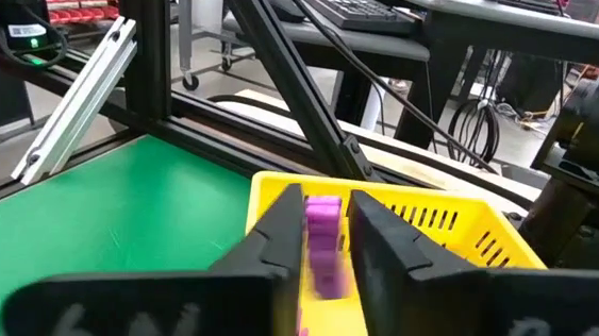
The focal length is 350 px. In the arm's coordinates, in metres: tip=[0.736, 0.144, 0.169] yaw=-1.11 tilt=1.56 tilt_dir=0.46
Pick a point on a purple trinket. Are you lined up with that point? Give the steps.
Purple trinket: pixel (321, 232)
Going straight down, the gripper lands at: (327, 205)
Error right in the image ~ 0.000 m
Error up in the image ~ -0.005 m
Image right, in the arm's axes = (cos(yaw), sin(yaw)) = (cos(-1.11), sin(-1.11)) = (0.445, -0.896)
Image up, in the arm's axes = (-sin(yaw), cos(yaw)) = (0.896, 0.445)
Move = error right * image right + error up * image up = 0.000 * (0.445, -0.896) + (-0.005) * (0.896, 0.445) = (-0.004, -0.002) m
Target = tip + move = (0.736, 0.144) + (-0.004, -0.002) = (0.732, 0.142) m
Distance to move = sqrt((-0.004)**2 + (-0.002)**2) = 0.004 m
Lined up (within 0.02 m)? 0.004 < 0.02, so yes
